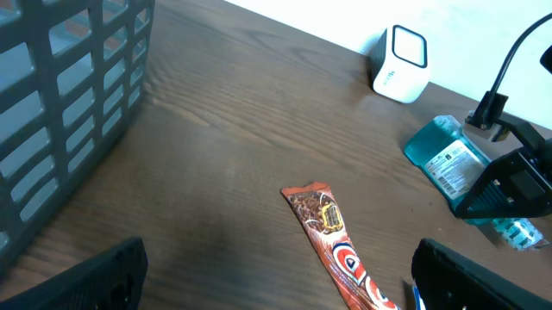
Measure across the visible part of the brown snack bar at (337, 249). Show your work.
Real span ≈ 3.2 cm
Endpoints: (321, 260), (351, 242)
Apparent span = √((351 - 321)² + (260 - 242)²) = 35 px
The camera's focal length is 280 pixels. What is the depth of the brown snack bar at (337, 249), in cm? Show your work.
Depth = focal length · real span / apparent span = 280 · 3.2 / 35 = 25.6 cm
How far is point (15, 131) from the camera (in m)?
0.114
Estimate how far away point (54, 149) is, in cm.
14.9
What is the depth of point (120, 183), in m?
0.232
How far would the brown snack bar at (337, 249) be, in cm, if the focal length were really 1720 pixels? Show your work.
Depth = focal length · real span / apparent span = 1720 · 3.2 / 35 = 157.3 cm
